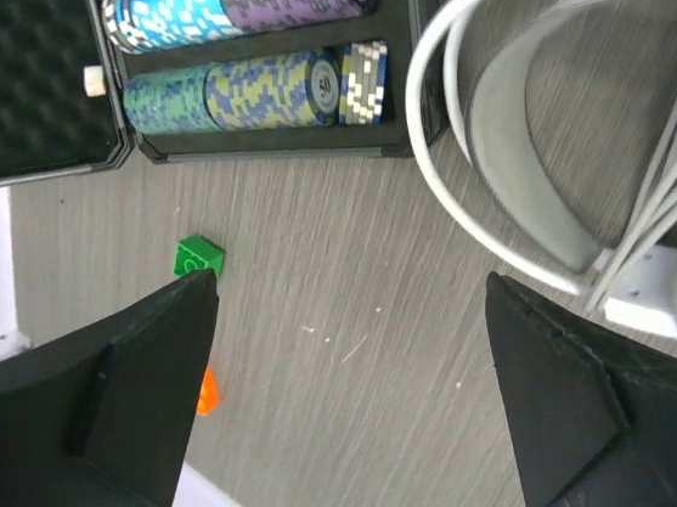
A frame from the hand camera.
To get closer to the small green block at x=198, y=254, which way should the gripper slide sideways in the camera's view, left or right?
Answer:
Left.
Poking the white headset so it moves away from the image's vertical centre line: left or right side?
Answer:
Left.
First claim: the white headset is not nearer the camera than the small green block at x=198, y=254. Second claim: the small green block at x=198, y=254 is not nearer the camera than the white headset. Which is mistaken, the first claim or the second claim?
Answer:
The first claim.
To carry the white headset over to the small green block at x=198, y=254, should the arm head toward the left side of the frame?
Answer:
Yes.
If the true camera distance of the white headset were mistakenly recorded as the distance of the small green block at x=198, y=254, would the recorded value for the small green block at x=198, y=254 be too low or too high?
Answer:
Too low.
